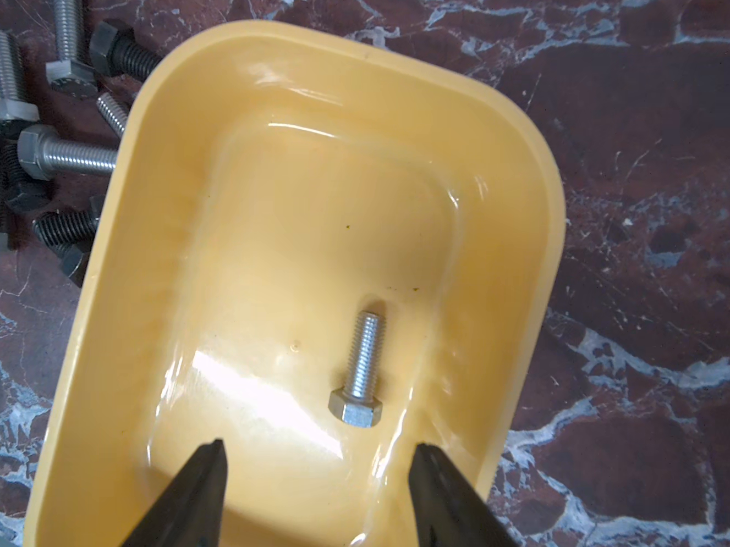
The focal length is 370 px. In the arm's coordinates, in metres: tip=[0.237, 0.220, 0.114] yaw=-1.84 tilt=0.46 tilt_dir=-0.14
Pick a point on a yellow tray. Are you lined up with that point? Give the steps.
Yellow tray: pixel (329, 176)
Spot straight below the gripper: (329, 348)
Gap right in the picture ≈ -0.001 m
Gap up in the picture ≈ 0.086 m
Picture right, in the arm's axes = (cos(yaw), sin(yaw)) = (cos(-1.84), sin(-1.84)) = (-0.266, -0.964)
Picture up, in the arm's axes = (-sin(yaw), cos(yaw)) = (0.964, -0.266)
Move = gap right × picture right + gap up × picture up = -0.001 × (-0.266, -0.964) + 0.086 × (0.964, -0.266) = (0.083, -0.022) m
Target = tip + move = (0.237, 0.220) + (0.083, -0.022) = (0.320, 0.198) m
Length of the move = √(0.083² + (-0.022)²) = 0.086 m
Lined up (within 0.02 m)? 0.086 ≥ 0.02, so no
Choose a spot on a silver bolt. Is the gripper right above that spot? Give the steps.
Silver bolt: pixel (355, 407)
Spot straight below the gripper: (329, 348)
Gap right in the picture ≈ 0.013 m
Gap up in the picture ≈ -0.020 m
Picture right, in the arm's axes = (cos(yaw), sin(yaw)) = (cos(-1.84), sin(-1.84)) = (-0.266, -0.964)
Picture up, in the arm's axes = (-sin(yaw), cos(yaw)) = (0.964, -0.266)
Move = gap right × picture right + gap up × picture up = 0.013 × (-0.266, -0.964) + (-0.020) × (0.964, -0.266) = (-0.023, -0.007) m
Target = tip + move = (0.237, 0.220) + (-0.023, -0.007) = (0.214, 0.213) m
Length of the move = √((-0.023)² + (-0.007)²) = 0.024 m
Lined up (within 0.02 m)? 0.024 ≥ 0.02, so no
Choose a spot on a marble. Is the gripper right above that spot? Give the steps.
Marble: pixel (648, 29)
Spot straight below the gripper: (329, 348)
Gap right in the picture ≈ 0.162 m
Gap up in the picture ≈ 0.156 m
Picture right, in the arm's axes = (cos(yaw), sin(yaw)) = (cos(-1.84), sin(-1.84)) = (-0.266, -0.964)
Picture up, in the arm's axes = (-sin(yaw), cos(yaw)) = (0.964, -0.266)
Move = gap right × picture right + gap up × picture up = 0.162 × (-0.266, -0.964) + 0.156 × (0.964, -0.266) = (0.107, -0.198) m
Target = tip + move = (0.237, 0.220) + (0.107, -0.198) = (0.344, 0.022) m
Length of the move = √(0.107² + (-0.198)²) = 0.225 m
Lined up (within 0.02 m)? 0.225 ≥ 0.02, so no
